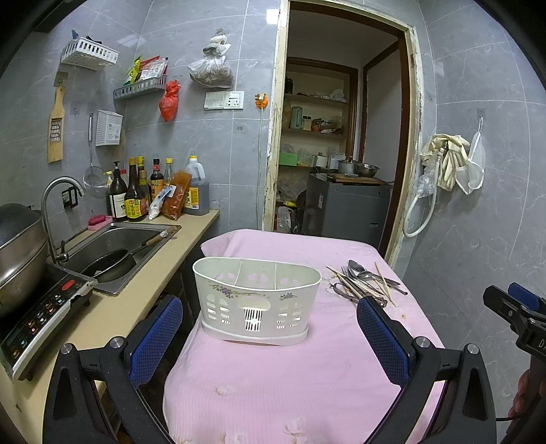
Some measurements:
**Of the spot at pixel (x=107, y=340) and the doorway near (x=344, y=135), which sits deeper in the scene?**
The doorway near (x=344, y=135)

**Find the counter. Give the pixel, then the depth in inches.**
(x=143, y=283), 16.4in

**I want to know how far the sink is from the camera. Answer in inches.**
23.1in

